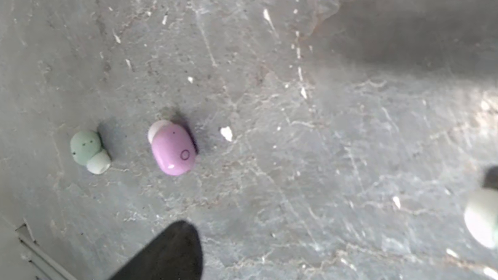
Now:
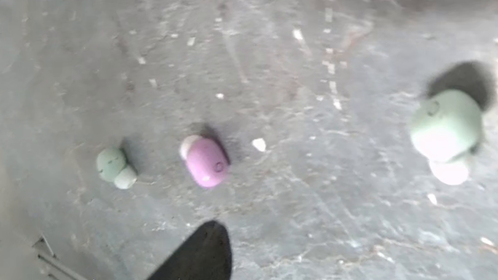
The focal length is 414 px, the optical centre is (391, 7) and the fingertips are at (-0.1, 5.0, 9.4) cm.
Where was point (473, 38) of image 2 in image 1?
[443, 23]
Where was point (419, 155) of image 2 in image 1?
[384, 152]
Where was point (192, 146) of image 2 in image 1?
[159, 131]
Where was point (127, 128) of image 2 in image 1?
[103, 111]
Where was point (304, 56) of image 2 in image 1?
[272, 39]
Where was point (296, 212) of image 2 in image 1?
[261, 209]
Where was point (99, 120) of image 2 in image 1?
[78, 101]
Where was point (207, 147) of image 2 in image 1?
[175, 133]
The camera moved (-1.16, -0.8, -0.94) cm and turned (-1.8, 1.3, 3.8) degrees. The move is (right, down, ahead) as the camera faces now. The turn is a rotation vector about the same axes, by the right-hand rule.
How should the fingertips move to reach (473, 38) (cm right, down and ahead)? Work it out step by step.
In image 1: (443, 23)
Lens distortion: small
Without the rotation = (443, 23) rotated by (1.8, -1.3, -3.8) degrees = (434, 7)
Parallax in x = 434 - 473 = -39 px
Pixels from centre = 434 - 391 = 43 px
Depth = (focal length * move right - pixels from centre * move ahead) / parallax = (414 * (-1.16) - 43 * (-0.94)) / (-39) = (-480.24 - (-40.42)) / (-39) = -439.82 / (-39) = 11.3 cm
Right of the camera = (x - centre x) * depth / focal length = (473 - 391) * 11.3 / 414 = 2.2 cm
Down from the camera = (y - centre y) * depth / focal length = (38 - 7) * 11.3 / 414 = 0.8 cm
From the fingertips = (right, down, depth) - fingertips = (2.2, 0.8, 11.3) - (-0.1, 5.0, 9.4) = (2.3, -4.2, 1.9) cm
Would closing now pinch that exact spot? no
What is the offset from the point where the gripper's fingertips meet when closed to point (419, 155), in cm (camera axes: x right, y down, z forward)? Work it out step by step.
In image 1: (384, 152)
Lens distortion: small
Without the rotation = (384, 152) rotated by (1.8, -1.3, -3.8) degrees = (384, 138)
Parallax in x = 384 - 419 = -35 px
Pixels from centre = 384 - 391 = -7 px
Depth = (focal length * move right - pixels from centre * move ahead) / parallax = (414 * (-1.16) - (-7) * (-0.94)) / (-35) = (-480.24 - 6.58) / (-35) = -486.82 / (-35) = 13.9 cm
Right of the camera: about 0.9 cm
Down from the camera: about 4.7 cm
From the fingertips = (right, down, depth) - fingertips = (0.9, 4.7, 13.9) - (-0.1, 5.0, 9.4) = (1.0, -0.3, 4.5) cm
Would closing now pinch that exact spot? no
